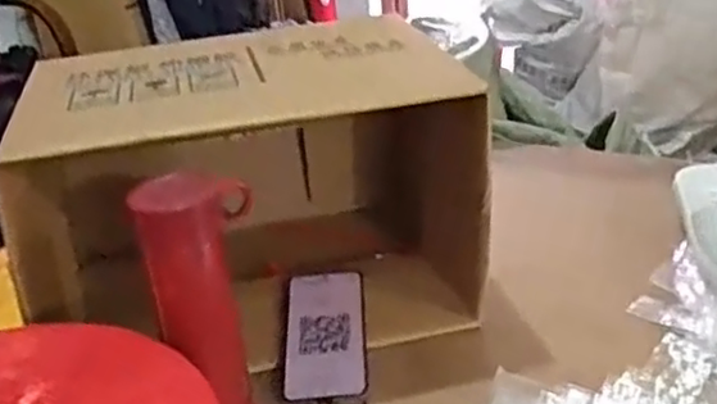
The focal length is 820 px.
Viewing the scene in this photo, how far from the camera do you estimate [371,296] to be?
82.5cm

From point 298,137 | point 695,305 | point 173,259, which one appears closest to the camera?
point 173,259

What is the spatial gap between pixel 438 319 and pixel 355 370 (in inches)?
4.01

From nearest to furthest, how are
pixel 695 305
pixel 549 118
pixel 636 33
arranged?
pixel 695 305 → pixel 549 118 → pixel 636 33

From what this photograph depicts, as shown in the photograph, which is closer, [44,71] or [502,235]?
[44,71]

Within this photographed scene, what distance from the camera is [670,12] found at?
8.428 feet

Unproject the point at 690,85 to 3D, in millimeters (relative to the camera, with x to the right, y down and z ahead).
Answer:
(1082, -380, 2645)

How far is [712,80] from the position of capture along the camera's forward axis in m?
2.655

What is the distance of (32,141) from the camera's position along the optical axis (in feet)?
2.271

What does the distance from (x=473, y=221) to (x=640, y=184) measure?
490mm

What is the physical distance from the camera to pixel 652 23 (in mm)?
2617

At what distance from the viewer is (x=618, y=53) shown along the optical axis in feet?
8.889

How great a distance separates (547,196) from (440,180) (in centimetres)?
39.0

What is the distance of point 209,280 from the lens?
669mm

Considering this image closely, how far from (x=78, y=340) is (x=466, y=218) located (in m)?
0.369

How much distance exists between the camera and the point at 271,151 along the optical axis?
3.216 feet

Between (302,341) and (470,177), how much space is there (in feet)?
0.730

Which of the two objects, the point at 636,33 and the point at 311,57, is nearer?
the point at 311,57

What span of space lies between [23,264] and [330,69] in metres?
0.329

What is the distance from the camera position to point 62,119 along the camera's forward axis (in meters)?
0.725

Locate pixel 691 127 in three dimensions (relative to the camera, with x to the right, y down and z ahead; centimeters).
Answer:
(112.8, -25.2, 275.0)

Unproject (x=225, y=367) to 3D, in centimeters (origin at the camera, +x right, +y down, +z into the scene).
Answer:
(-11.3, 14.0, 69.4)
